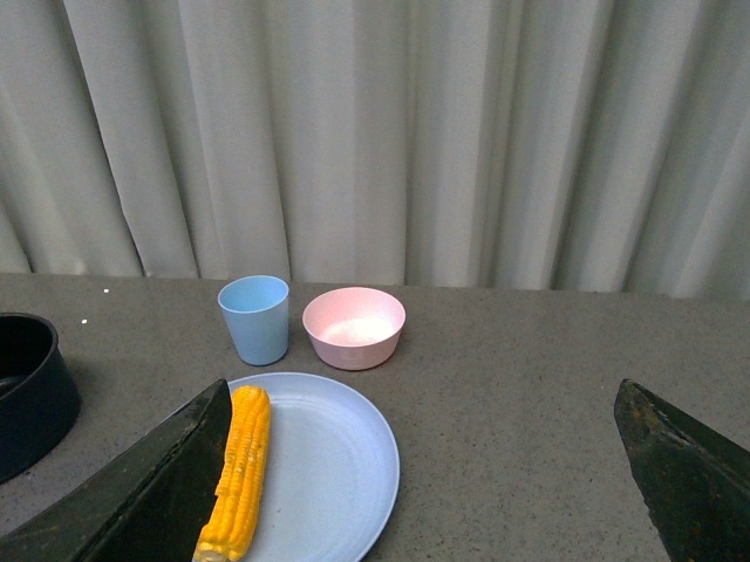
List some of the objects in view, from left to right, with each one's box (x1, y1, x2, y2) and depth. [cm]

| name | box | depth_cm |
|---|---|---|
| black pot | [0, 313, 80, 484] | 41.3 |
| yellow corn cob | [193, 386, 271, 562] | 31.8 |
| light blue cup | [218, 275, 289, 366] | 55.2 |
| white plate | [229, 372, 400, 562] | 40.3 |
| pink bowl | [302, 287, 405, 370] | 58.9 |

